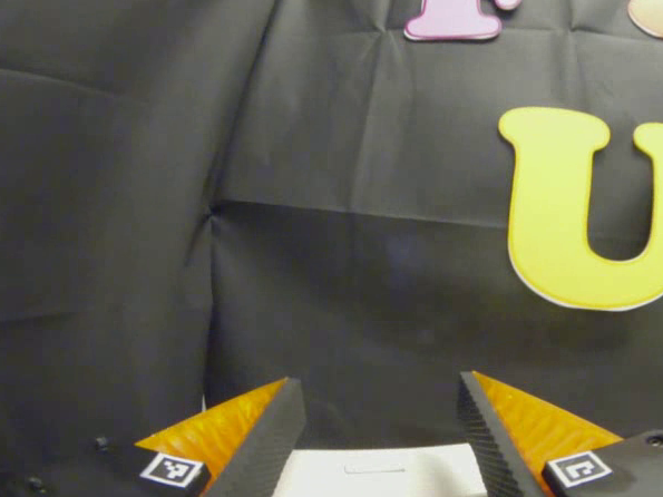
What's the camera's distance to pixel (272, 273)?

~680 millimeters

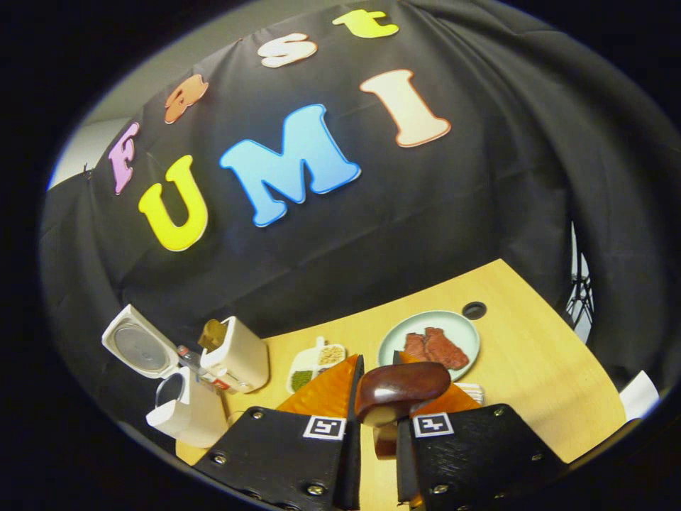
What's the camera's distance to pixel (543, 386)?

~185 millimeters

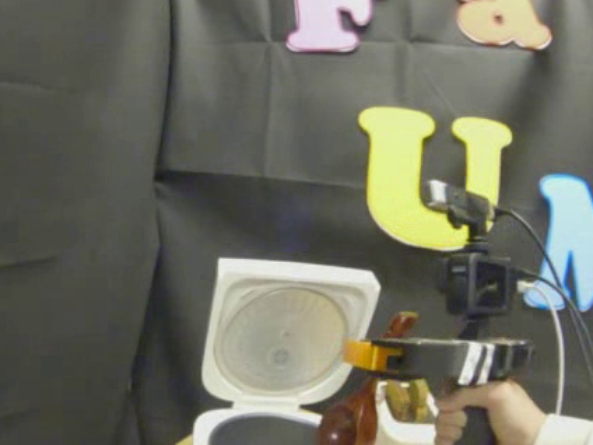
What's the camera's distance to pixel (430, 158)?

~1037 millimeters

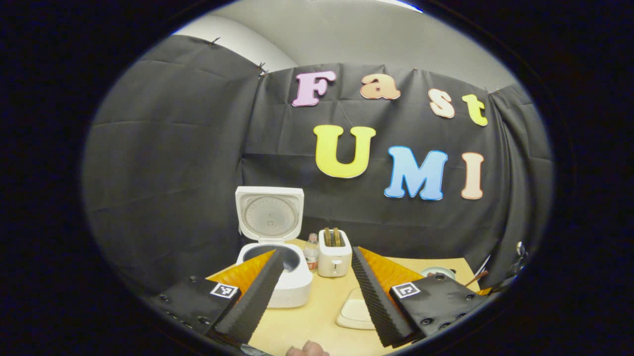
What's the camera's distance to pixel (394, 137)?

~804 millimeters

